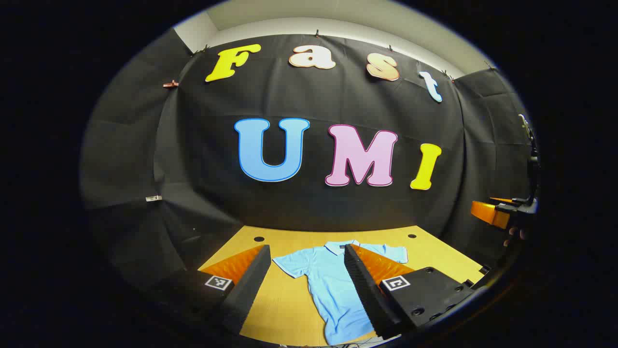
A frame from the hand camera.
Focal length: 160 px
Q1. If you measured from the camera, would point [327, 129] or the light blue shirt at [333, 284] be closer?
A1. light blue shirt at [333, 284]

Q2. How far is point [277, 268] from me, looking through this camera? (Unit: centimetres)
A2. 45.8

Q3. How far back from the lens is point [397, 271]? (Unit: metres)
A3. 0.079

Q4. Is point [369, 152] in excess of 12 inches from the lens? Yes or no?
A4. yes

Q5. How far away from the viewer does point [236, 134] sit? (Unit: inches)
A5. 24.9

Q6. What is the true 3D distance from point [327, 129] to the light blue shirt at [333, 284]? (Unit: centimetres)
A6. 69.1

